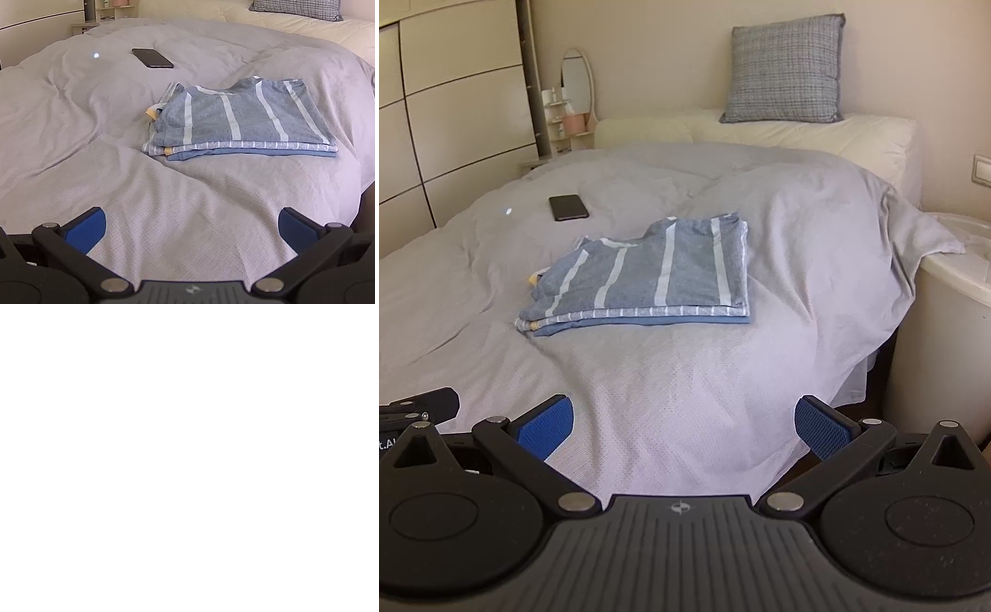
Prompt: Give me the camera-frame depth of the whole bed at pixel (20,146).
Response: around 48.8 cm

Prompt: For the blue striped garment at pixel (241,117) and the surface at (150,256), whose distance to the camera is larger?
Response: the blue striped garment at pixel (241,117)

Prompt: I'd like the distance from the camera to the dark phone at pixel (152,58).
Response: around 72.1 cm

